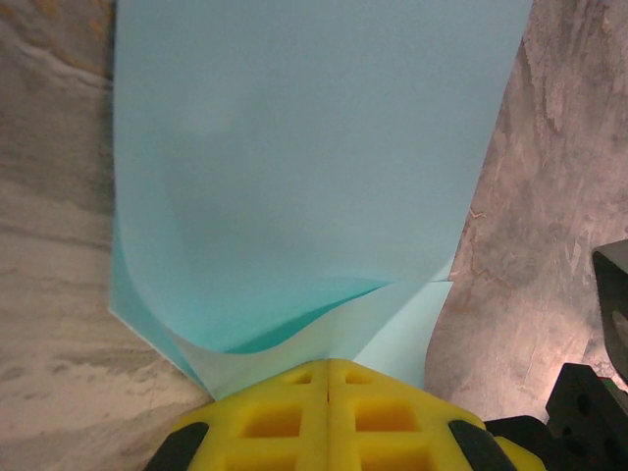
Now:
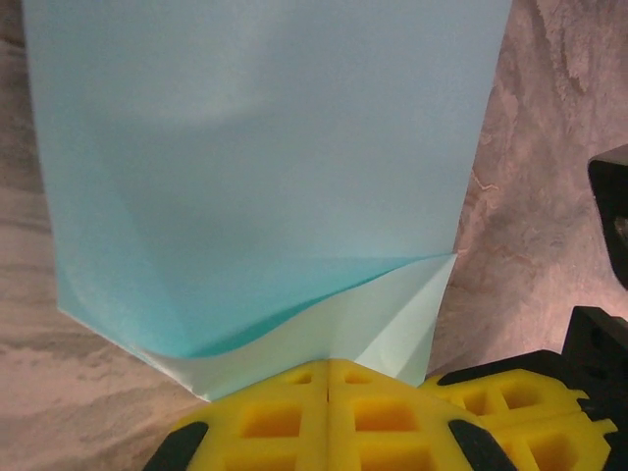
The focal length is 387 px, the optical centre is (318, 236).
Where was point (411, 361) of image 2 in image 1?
[405, 376]
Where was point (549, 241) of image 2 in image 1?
[523, 265]
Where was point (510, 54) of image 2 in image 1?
[503, 97]
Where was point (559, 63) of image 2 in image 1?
[540, 105]
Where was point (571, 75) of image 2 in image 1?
[548, 116]
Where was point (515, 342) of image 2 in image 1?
[490, 359]
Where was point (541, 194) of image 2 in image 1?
[519, 222]
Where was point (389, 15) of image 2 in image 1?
[412, 61]
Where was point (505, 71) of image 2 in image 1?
[498, 112]
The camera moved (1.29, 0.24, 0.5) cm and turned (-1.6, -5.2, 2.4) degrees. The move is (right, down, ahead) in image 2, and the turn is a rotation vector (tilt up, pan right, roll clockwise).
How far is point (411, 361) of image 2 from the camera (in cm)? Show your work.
In image 1: (405, 376)
Lens distortion: small
Corrected for the turn = (405, 376) rotated by (1.6, 5.2, -2.4) degrees = (447, 363)
Shift in x = 447 - 411 = 36 px
Pixels from centre = 447 - 318 = 129 px
Depth = (focal length · move right - pixels from centre · move ahead) / shift = (387 · 1.29 - 129 · 0.5) / 36 = (499.23 - 64.5) / 36 = 434.73 / 36 = 12.1 cm
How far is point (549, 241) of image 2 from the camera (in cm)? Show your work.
In image 1: (523, 265)
Lens distortion: small
Corrected for the turn = (523, 265) rotated by (1.6, 5.2, -2.4) degrees = (571, 246)
Shift in x = 571 - 549 = 22 px
Pixels from centre = 571 - 318 = 253 px
Depth = (focal length · move right - pixels from centre · move ahead) / shift = (387 · 1.29 - 253 · 0.5) / 22 = (499.23 - 126.5) / 22 = 372.73 / 22 = 16.9 cm
